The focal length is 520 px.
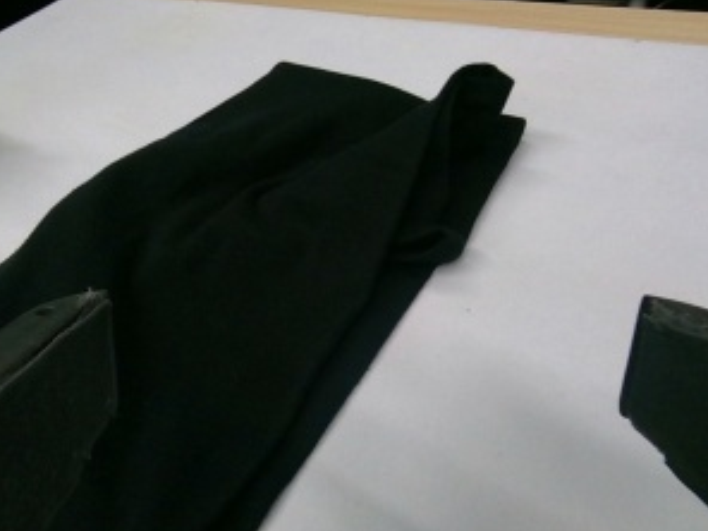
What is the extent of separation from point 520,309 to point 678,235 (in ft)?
0.25

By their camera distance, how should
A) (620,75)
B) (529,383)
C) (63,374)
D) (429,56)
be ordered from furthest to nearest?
(429,56) → (620,75) → (529,383) → (63,374)

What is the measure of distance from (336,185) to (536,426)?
0.14 meters

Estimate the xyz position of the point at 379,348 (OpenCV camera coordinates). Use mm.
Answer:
(9, 32, 202)

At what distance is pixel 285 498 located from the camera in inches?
6.61

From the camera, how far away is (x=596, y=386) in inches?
7.18

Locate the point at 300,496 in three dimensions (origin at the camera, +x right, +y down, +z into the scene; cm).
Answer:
(-1.8, 7.5, 16.8)

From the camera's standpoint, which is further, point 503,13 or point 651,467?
point 503,13

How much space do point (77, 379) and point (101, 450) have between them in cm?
12.9

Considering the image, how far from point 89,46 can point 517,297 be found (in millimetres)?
466

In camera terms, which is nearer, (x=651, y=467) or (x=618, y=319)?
(x=651, y=467)

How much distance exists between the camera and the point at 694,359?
81 millimetres

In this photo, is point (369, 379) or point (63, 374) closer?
point (63, 374)

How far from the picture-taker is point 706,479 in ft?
0.26

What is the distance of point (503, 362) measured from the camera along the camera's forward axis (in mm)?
193

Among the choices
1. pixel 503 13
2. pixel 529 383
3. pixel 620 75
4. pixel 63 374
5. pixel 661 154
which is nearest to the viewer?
pixel 63 374

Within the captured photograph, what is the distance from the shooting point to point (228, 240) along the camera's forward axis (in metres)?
0.25

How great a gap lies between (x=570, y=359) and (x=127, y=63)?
416 millimetres

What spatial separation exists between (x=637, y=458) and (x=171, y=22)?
19.86 inches

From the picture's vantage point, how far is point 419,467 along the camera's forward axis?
170 mm

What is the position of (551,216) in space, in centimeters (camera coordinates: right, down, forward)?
(8.8, -2.2, 24.2)

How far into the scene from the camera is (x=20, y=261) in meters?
0.25

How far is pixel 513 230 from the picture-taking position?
0.24m
